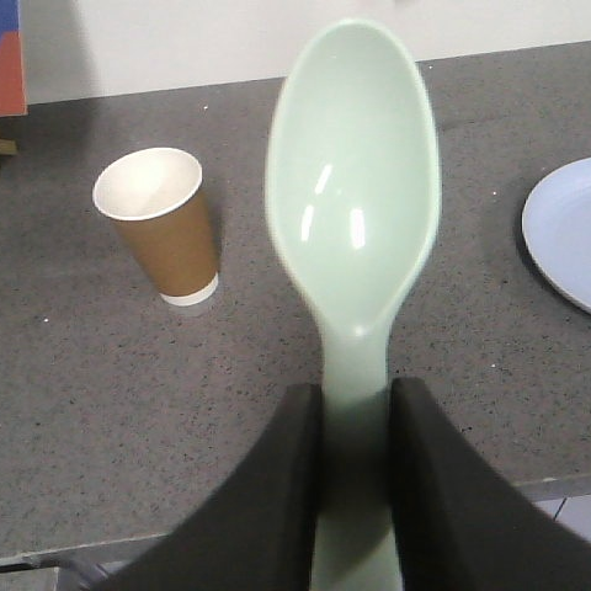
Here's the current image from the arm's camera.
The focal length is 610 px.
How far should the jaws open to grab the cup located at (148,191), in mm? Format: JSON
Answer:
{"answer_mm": 74}
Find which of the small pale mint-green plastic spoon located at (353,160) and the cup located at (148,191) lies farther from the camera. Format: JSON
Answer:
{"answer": "cup"}
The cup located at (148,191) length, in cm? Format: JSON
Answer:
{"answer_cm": 14.1}
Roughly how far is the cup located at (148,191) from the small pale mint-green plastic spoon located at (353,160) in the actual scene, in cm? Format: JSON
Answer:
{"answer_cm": 44.9}
